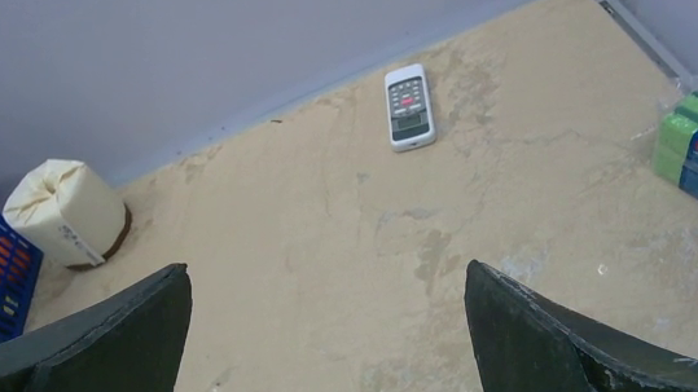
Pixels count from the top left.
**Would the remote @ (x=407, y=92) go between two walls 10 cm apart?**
Yes.

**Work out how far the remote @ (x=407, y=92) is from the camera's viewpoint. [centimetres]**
About 64.0 cm.

